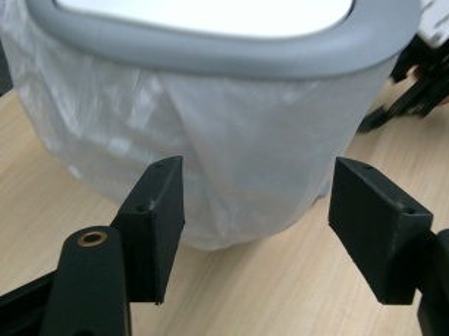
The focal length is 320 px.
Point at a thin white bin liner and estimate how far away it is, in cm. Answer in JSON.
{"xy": [258, 134], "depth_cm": 15.5}
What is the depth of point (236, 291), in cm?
31.8
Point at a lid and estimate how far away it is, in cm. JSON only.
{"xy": [257, 31], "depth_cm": 13.8}
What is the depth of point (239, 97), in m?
0.143
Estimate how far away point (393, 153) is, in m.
0.413
